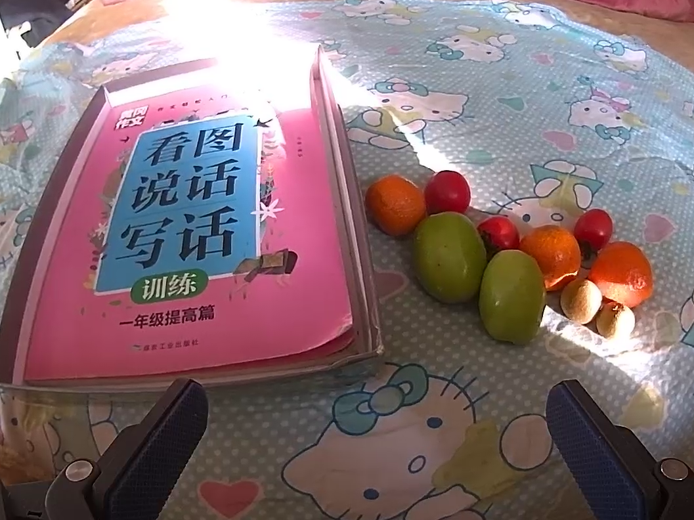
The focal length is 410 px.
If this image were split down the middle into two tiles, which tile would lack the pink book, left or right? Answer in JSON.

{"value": "right"}

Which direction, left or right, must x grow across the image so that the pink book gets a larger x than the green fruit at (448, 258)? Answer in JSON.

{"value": "left"}

